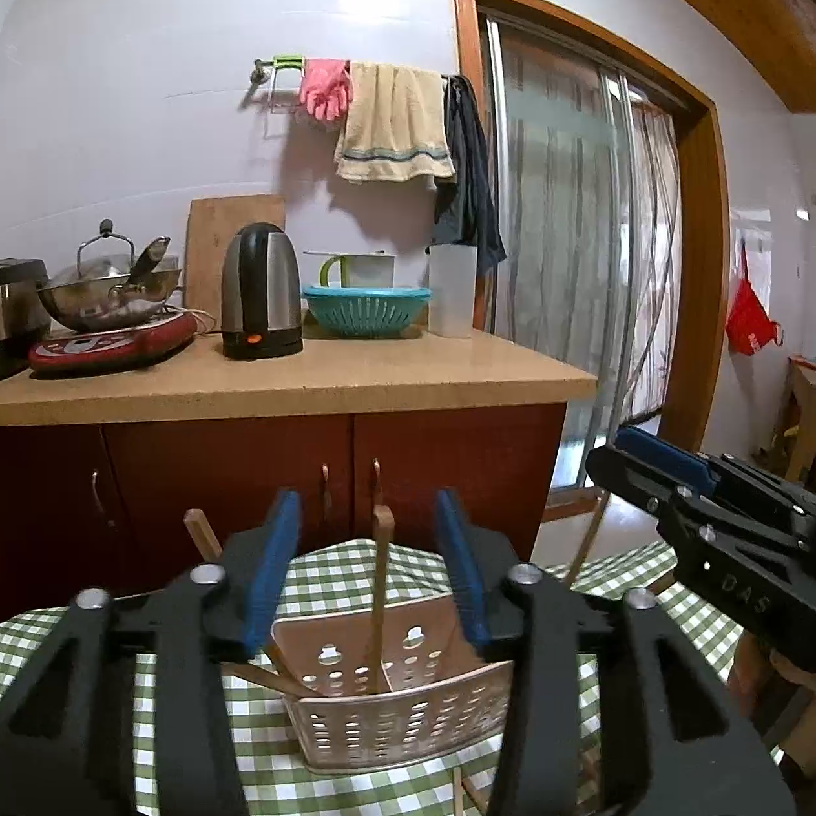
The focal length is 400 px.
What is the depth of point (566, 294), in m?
1.455
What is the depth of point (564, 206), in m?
1.340
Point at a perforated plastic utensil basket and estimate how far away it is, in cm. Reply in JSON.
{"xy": [441, 701], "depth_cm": 17.7}
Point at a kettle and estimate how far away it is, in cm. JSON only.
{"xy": [258, 276], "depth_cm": 60.5}
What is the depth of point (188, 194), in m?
0.883
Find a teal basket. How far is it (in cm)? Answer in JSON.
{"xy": [352, 311], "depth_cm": 79.8}
